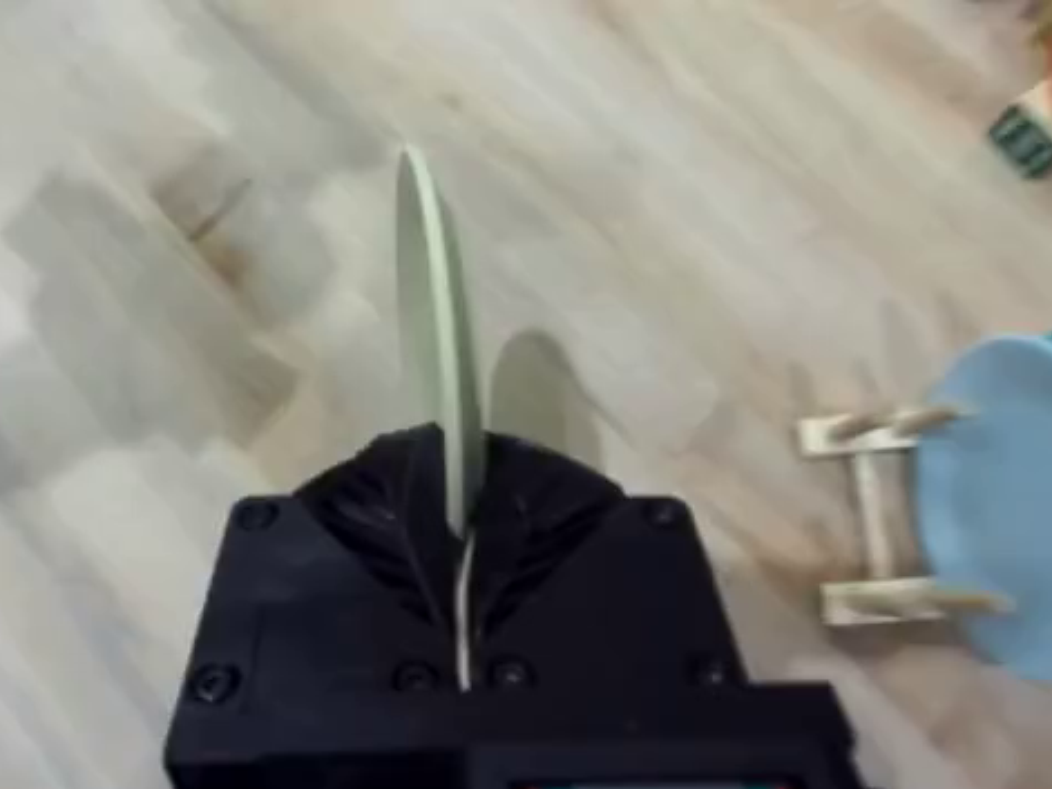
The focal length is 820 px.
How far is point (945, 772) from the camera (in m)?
0.322
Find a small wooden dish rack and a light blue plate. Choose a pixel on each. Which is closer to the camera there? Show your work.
Small wooden dish rack: pixel (874, 519), depth: about 33.4 cm
Light blue plate: pixel (1041, 504), depth: about 26.9 cm
Depths: 26.9 < 33.4
Answer: light blue plate
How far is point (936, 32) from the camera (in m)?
0.380
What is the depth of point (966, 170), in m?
0.366
